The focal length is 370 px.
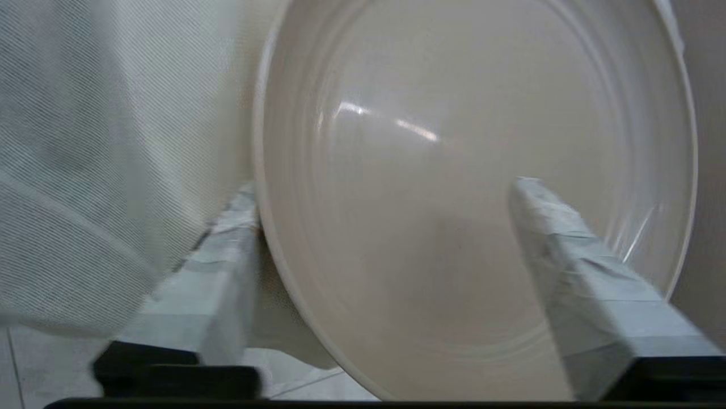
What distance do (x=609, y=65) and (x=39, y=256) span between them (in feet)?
0.816

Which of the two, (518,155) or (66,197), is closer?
(66,197)

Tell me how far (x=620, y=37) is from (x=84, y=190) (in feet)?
0.762

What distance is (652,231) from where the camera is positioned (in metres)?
0.195

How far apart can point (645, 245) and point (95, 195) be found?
0.818 ft

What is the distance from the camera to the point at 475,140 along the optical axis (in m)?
0.167

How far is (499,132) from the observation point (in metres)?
0.173

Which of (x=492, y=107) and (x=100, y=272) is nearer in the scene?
(x=100, y=272)

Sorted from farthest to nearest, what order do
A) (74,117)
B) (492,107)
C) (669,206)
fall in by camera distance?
(669,206), (492,107), (74,117)

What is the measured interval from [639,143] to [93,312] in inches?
10.15

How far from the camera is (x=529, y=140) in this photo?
181mm

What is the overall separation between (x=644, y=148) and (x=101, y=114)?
243 millimetres

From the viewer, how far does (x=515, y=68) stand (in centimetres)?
17.0

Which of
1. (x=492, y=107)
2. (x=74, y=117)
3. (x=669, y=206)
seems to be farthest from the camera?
(x=669, y=206)

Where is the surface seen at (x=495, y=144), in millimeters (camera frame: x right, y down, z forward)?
(61, -31, 173)

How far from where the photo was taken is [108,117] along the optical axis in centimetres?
11.4

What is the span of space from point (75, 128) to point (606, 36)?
220 millimetres

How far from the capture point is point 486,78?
0.165 metres

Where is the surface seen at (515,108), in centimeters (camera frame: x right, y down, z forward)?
(7.2, -4.9, 17.5)

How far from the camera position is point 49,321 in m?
0.123

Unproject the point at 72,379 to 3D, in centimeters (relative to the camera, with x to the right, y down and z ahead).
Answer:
(-39.7, 22.9, 49.8)

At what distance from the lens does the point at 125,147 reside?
4.67 inches

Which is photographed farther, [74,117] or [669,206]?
[669,206]
